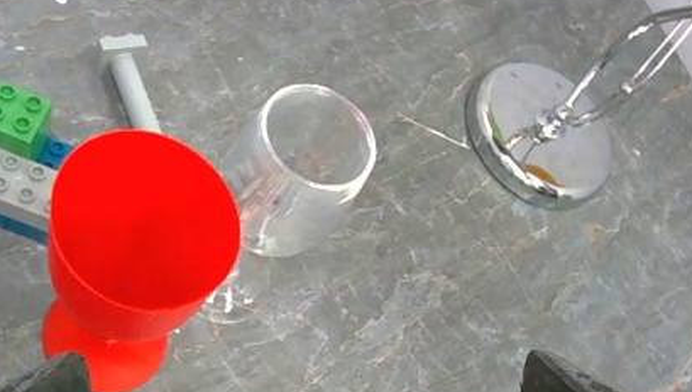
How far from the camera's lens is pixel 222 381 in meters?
0.46

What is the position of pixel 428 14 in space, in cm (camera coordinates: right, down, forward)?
(7.5, -16.6, 70.0)

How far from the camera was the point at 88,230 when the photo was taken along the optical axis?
0.34 m

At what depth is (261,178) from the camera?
0.35 meters

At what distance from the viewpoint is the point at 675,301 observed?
65.8 centimetres

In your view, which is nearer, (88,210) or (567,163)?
(88,210)

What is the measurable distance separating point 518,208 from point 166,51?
1.030ft

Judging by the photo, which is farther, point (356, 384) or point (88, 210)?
point (356, 384)

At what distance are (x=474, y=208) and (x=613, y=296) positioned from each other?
0.479 ft

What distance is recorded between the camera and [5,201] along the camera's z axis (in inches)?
16.41

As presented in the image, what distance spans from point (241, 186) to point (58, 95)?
0.697 ft

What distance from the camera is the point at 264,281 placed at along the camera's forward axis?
501mm

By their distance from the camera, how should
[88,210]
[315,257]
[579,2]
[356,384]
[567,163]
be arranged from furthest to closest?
[579,2] → [567,163] → [315,257] → [356,384] → [88,210]

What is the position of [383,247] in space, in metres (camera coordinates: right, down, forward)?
(0.027, 0.040, 0.555)

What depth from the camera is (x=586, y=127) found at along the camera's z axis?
26.63 inches

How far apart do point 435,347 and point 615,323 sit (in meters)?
0.18

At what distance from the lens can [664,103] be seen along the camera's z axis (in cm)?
79.0

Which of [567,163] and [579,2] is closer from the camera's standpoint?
[567,163]

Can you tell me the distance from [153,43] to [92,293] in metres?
0.32

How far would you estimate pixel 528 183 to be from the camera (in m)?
0.63

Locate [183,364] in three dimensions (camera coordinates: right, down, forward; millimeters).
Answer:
(-103, 106, 450)

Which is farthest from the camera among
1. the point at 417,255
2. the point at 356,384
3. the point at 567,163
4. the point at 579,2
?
the point at 579,2

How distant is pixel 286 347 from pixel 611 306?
29.9 cm
